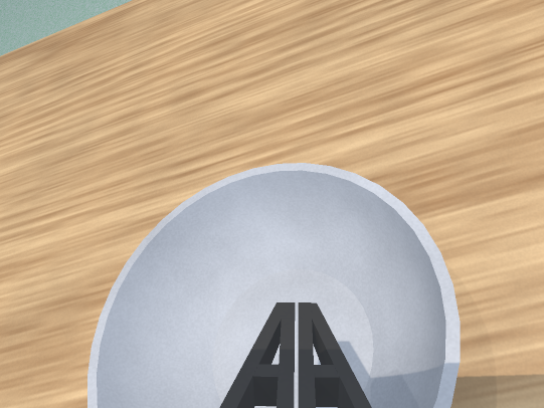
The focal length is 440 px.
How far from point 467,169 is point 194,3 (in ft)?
0.709

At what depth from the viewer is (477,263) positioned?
0.446 feet

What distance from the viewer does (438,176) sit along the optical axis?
157 millimetres

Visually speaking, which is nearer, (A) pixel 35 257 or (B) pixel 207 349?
(B) pixel 207 349

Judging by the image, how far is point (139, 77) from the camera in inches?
10.37

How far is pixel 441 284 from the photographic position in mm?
104

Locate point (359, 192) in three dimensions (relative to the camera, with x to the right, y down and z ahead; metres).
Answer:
(0.026, -0.003, 0.129)

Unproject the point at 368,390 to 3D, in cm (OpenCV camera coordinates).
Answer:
(2.7, 5.3, 12.4)

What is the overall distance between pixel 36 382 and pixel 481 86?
0.209 meters

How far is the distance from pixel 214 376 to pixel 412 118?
123 millimetres

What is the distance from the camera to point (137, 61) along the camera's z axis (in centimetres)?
27.4

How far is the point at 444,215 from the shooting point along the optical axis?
0.148 metres

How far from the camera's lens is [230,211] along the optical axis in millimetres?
152

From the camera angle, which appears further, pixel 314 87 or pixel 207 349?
pixel 314 87

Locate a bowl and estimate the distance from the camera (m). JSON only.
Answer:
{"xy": [254, 263], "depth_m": 0.157}

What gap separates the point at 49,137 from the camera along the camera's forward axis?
10.35 inches

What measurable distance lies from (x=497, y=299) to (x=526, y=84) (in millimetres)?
88
